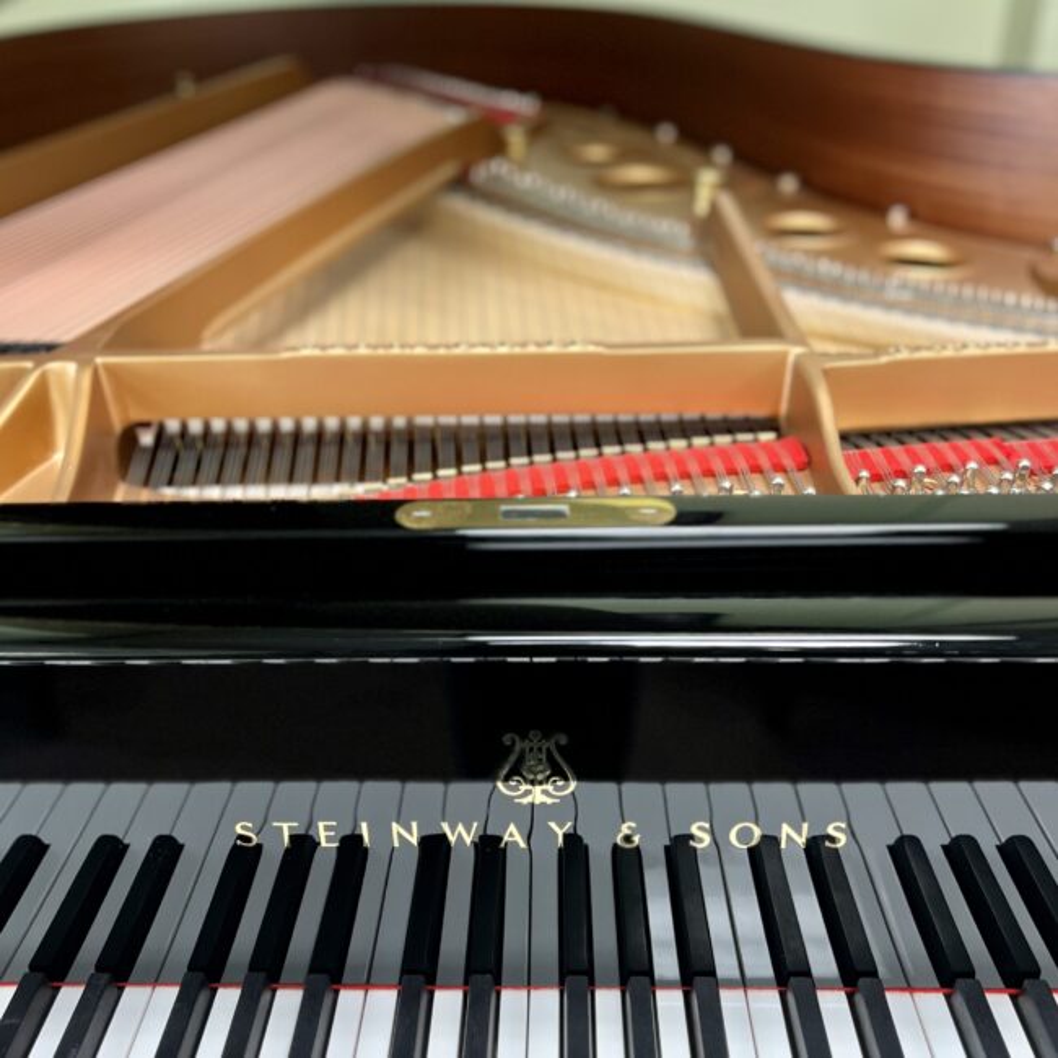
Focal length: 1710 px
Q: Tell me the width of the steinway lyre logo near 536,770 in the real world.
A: about 3.6cm
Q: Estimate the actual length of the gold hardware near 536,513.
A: about 12.7cm
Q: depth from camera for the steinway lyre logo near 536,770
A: about 74.5cm
